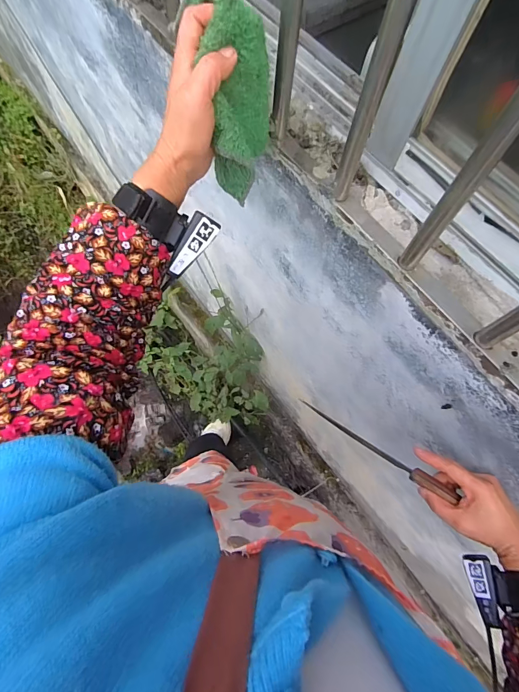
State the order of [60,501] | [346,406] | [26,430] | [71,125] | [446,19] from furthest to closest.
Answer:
[71,125], [346,406], [446,19], [26,430], [60,501]

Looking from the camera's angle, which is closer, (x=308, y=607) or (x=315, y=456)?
(x=308, y=607)

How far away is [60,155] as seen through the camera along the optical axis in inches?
71.46

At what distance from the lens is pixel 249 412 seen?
4.050ft

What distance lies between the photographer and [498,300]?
40.6 centimetres

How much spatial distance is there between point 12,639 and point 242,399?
1.076 meters

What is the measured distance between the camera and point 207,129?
30.8cm

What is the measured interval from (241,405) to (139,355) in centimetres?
89.9

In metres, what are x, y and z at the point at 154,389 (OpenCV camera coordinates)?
(-0.466, 0.195, 1.675)

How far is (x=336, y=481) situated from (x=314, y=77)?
1.091 m

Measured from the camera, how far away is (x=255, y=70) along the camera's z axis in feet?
1.065

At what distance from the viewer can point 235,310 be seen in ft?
3.260

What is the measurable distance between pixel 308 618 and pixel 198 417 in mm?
1494

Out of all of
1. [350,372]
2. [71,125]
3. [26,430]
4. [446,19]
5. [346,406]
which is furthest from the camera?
[71,125]

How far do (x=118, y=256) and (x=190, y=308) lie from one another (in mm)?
1158

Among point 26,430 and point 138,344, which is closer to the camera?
point 26,430

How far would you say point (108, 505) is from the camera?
205 mm

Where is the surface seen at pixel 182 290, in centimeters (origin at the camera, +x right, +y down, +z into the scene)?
(-29.6, -21.3, 142.5)

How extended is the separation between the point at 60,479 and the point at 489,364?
370mm

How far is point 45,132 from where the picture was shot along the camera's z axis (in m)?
1.814

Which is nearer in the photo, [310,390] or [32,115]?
[310,390]

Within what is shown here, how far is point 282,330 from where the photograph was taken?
80.8 centimetres

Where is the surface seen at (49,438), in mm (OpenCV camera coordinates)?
(-128, 56, 231)
